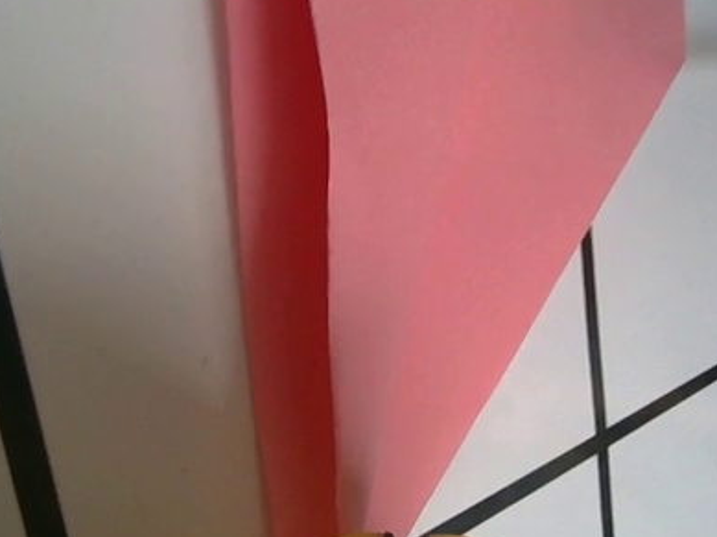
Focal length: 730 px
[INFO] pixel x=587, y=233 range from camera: 136mm
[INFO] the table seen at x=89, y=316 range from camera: 82mm
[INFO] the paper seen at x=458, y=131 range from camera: 113mm
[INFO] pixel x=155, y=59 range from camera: 86mm
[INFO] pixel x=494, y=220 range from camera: 120mm
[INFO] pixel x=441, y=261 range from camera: 113mm
